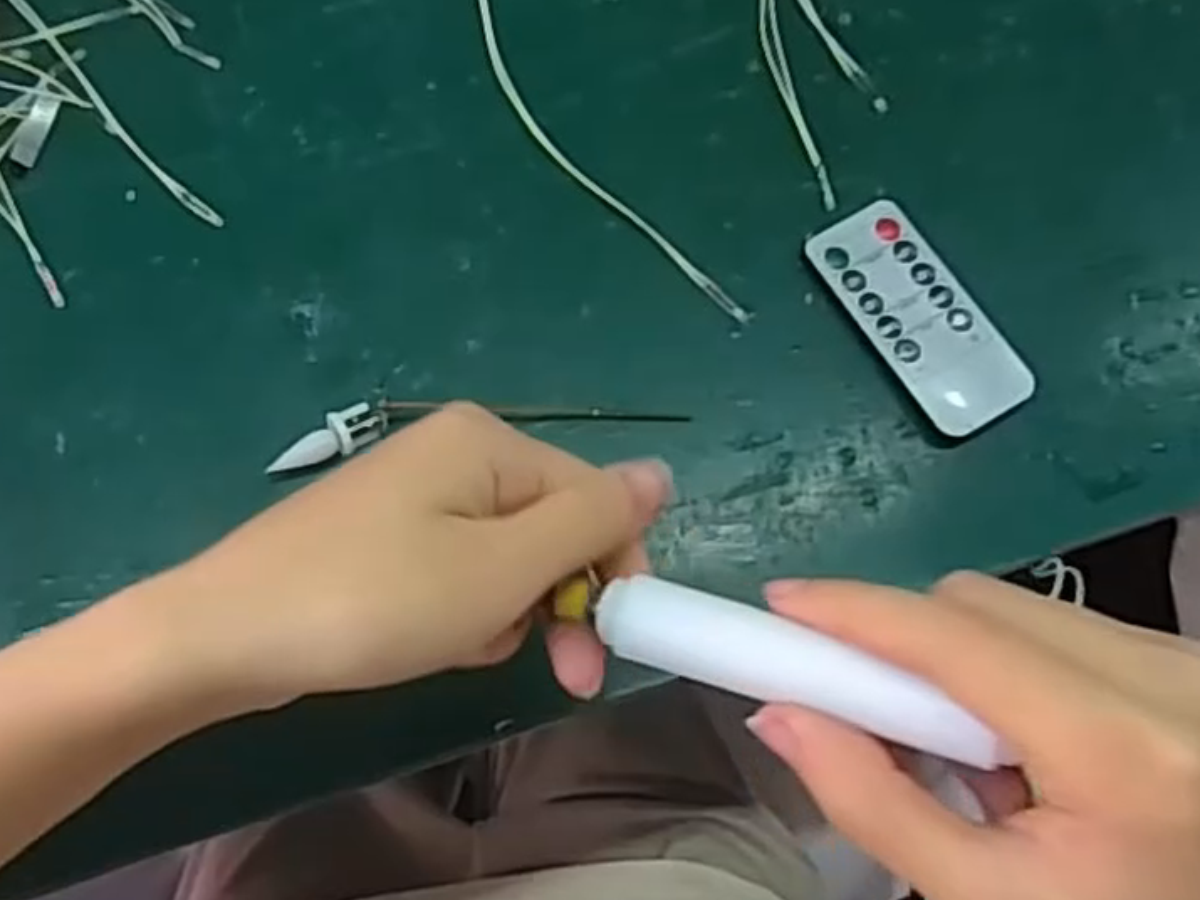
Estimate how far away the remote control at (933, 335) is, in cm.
37.4
